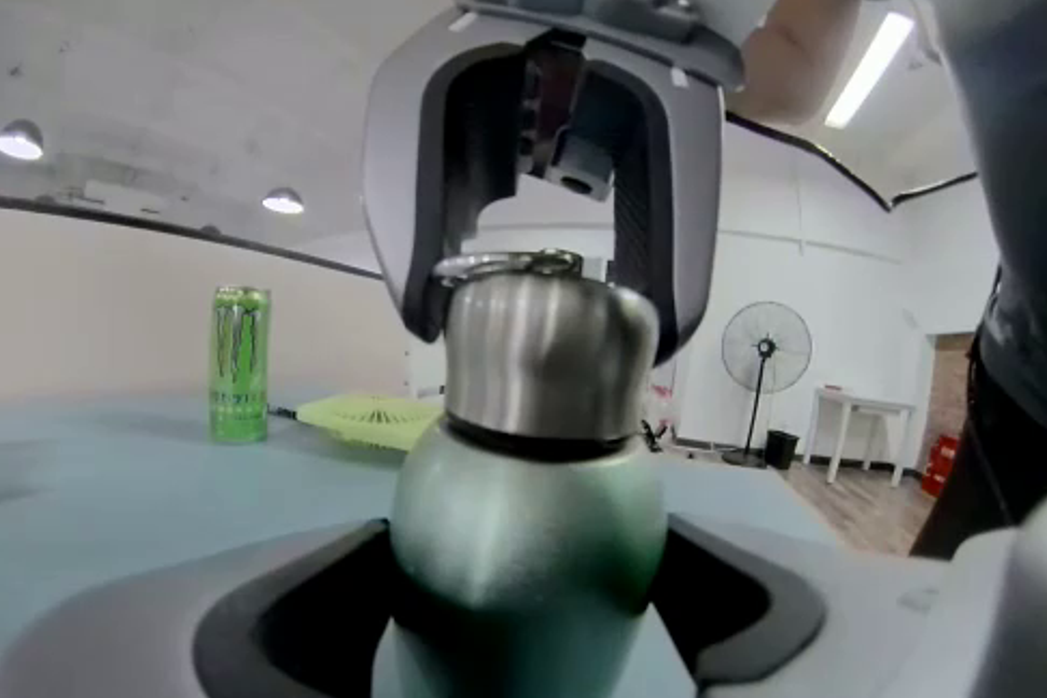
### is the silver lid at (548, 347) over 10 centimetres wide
No.

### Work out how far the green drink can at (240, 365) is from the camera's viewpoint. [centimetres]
25.6 centimetres.

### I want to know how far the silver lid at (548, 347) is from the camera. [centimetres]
7.2 centimetres.

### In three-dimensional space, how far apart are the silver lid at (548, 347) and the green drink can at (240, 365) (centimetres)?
31.7 centimetres.

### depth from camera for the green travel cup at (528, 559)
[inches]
2.8 inches.

